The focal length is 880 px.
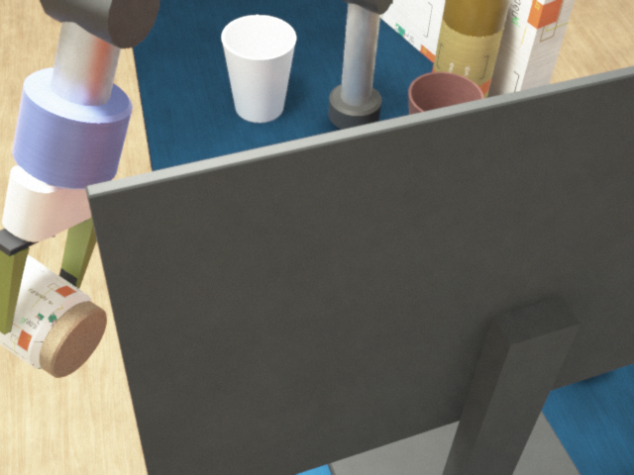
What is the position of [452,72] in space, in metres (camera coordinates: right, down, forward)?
(0.168, -0.205, 1.091)

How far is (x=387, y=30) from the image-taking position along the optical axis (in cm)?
130.2

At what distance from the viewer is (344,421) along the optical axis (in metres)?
0.641

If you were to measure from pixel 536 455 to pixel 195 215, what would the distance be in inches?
21.06

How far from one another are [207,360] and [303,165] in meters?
0.153

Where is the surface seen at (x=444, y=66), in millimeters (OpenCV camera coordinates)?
(158, -213, 1095)

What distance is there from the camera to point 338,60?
4.093 ft

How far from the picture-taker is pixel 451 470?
2.480 ft

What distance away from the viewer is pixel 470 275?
1.833 feet

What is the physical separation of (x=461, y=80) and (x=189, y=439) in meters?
0.654

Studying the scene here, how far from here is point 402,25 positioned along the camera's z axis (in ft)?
4.202

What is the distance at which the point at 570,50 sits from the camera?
2.390 meters

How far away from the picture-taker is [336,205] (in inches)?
18.13

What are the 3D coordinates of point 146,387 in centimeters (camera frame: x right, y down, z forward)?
(-10.1, 8.8, 51.8)

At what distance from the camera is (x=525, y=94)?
0.456 meters

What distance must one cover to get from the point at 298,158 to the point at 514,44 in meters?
0.742
